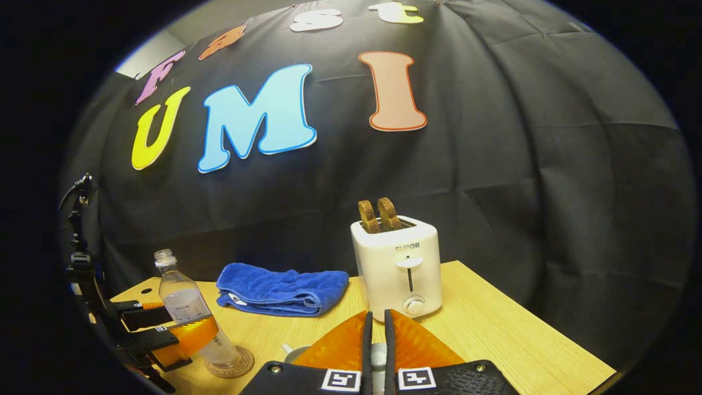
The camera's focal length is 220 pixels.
**Question:** Range to the tabletop at pixel 501,348, in mm? Answer in JSON.
**Answer:** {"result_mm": 149}

**Question:** camera to point 283,268 distance pls
Report lengths in mm. Answer in JSON.
**Answer:** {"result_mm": 502}

**Question:** Of point 219,251 and the teapot lid at pixel 377,356, which is a longer way from the camera? Answer in JSON.
**Answer:** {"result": "point 219,251"}

**Question:** Report the depth value at point 335,355. Report lengths in mm. Answer in JSON.
**Answer:** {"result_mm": 68}

